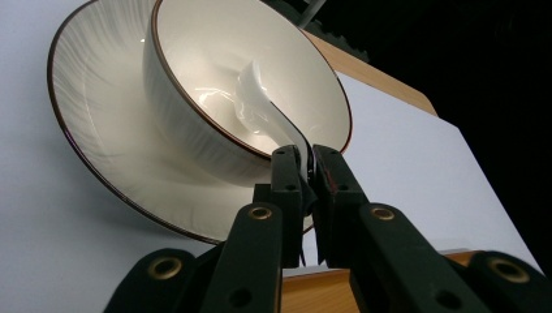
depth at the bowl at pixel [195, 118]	4 inches
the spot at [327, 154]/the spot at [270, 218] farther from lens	the spot at [327, 154]
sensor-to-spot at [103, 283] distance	5 inches
